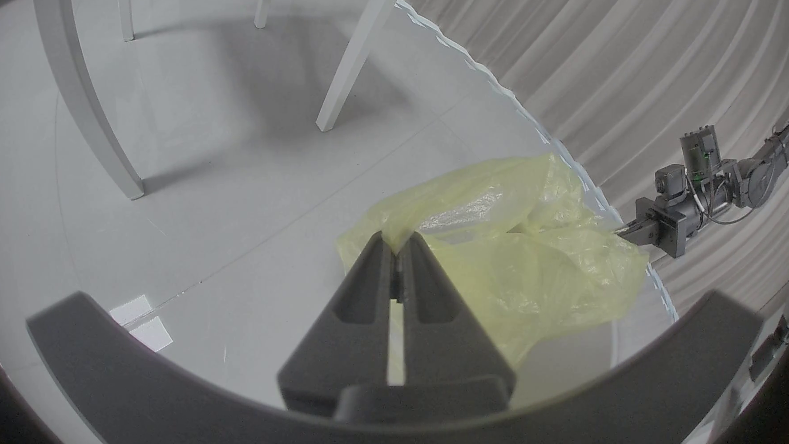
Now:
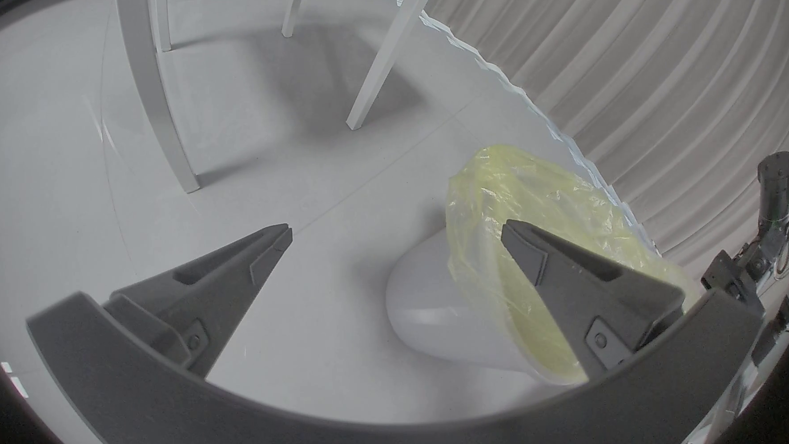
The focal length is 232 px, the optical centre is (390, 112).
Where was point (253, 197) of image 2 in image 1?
[203, 207]
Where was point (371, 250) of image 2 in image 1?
[337, 272]
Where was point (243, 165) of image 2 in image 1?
[193, 170]
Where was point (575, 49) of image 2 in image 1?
[567, 51]
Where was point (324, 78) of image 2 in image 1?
[296, 73]
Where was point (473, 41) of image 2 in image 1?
[462, 40]
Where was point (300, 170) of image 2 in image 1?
[258, 177]
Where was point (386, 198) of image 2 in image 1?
[357, 211]
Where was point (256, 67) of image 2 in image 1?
[221, 59]
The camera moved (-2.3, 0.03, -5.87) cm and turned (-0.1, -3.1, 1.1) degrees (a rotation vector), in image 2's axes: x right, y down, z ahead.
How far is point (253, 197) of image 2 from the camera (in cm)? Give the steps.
Same point in image 1: (203, 207)
Lens distortion: too large to triangulate
Depth by eye ≈ 31.6 cm
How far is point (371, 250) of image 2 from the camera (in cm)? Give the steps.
Same point in image 1: (337, 272)
Lens distortion: too large to triangulate
Depth by eye ≈ 34.2 cm
